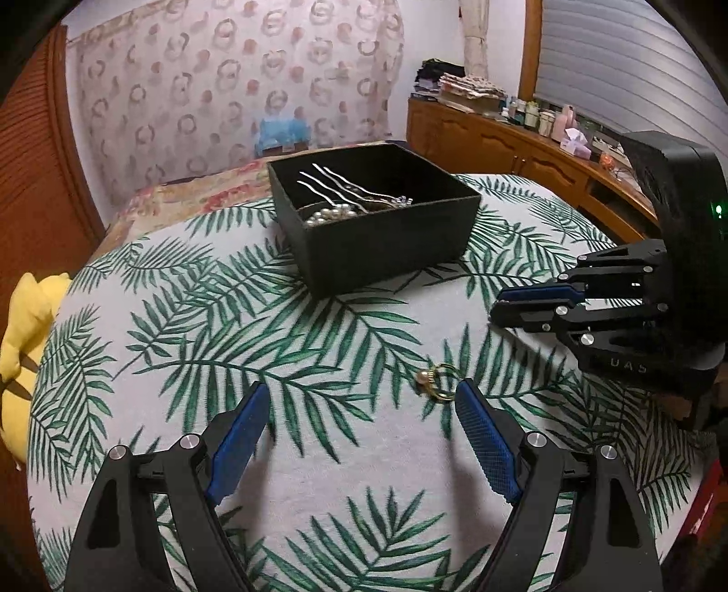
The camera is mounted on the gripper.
Looking through the camera, the leaf-print tablecloth at 318,455 is about 0.118 m away.
The actual distance between the leaf-print tablecloth at 318,455 and the pearl at 422,377 is close to 0.067 m.
Along the camera's viewing axis, the pearl at 422,377 is 0.143 m out.
Seen from the camera, the black square box at 377,241 lies further off than the point at 337,539 by about 0.073 m.
Comparing the wooden dresser at 523,141 and the point at 456,427, the more distant object is the wooden dresser at 523,141.
